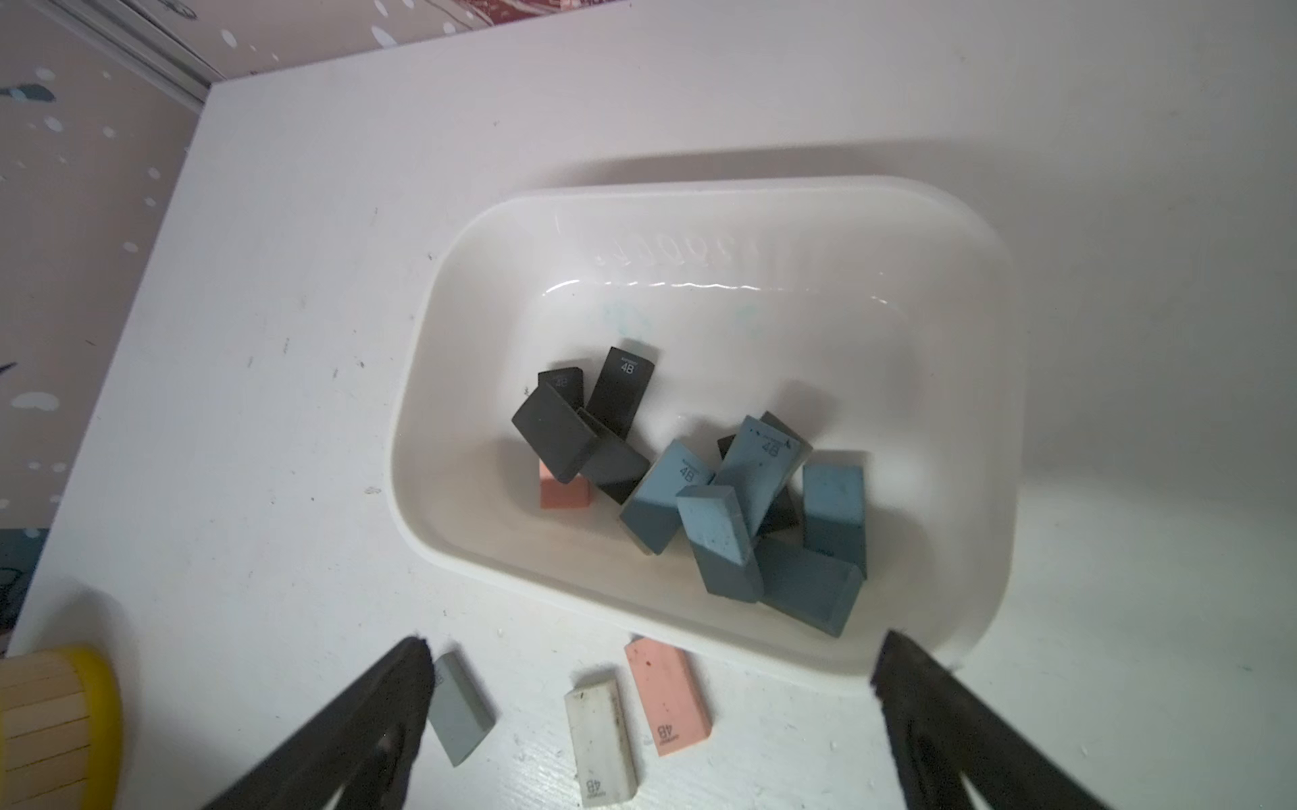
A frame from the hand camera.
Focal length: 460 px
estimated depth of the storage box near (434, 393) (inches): 9.0
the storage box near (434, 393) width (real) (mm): 163
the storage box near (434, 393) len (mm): 243
